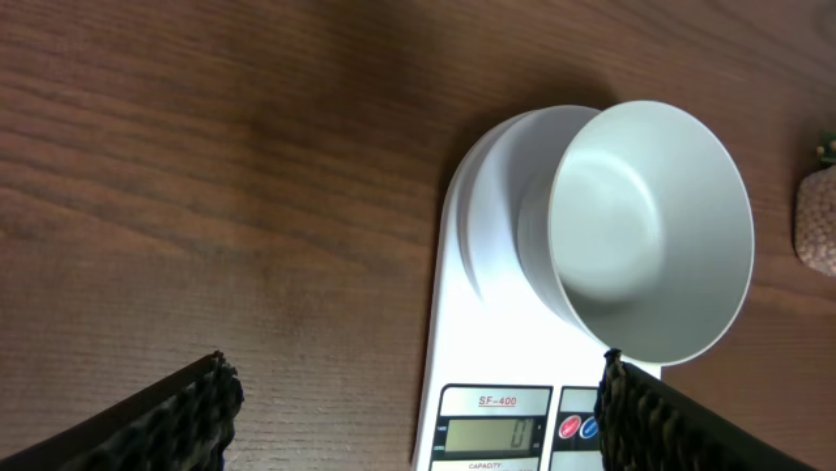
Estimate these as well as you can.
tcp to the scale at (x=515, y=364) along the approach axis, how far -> 106 millimeters along the approach axis.
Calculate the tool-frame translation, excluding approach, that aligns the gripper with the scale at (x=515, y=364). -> Move 52 millimeters to the right and 92 millimeters down.
